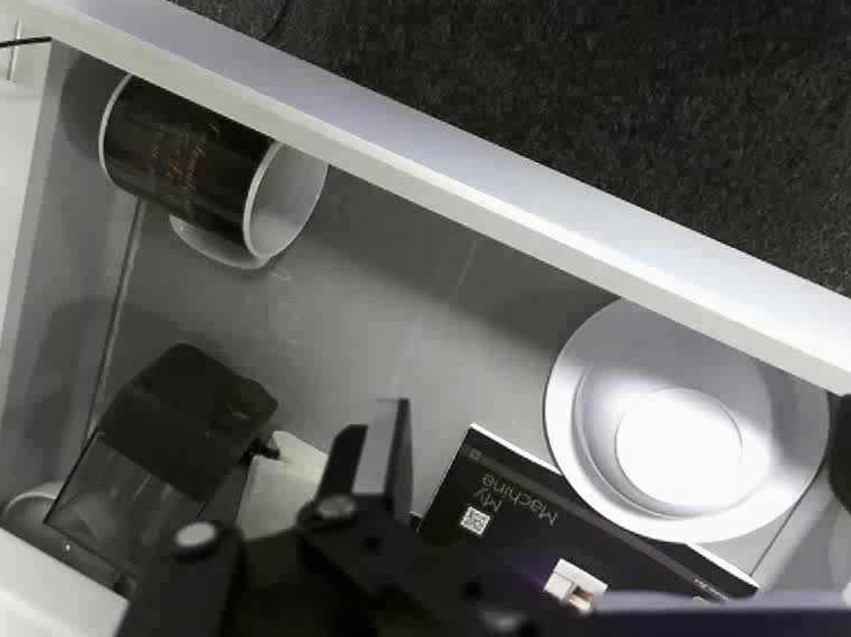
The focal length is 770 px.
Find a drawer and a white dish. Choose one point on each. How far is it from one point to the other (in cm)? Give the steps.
Drawer: pixel (458, 255), depth ~ 48.9 cm
White dish: pixel (684, 424), depth ~ 44.9 cm
Difference across the image ~ 16.7 cm
Depth difference = 48.9 - 44.9 = 4.0 cm
Total distance = sqrt(difference across the image**2 + depth difference**2) = sqrt(16.7**2 + 4.0**2) = 17.2 cm
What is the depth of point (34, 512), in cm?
58.4
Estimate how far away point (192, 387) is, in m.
0.52
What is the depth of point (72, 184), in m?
0.49
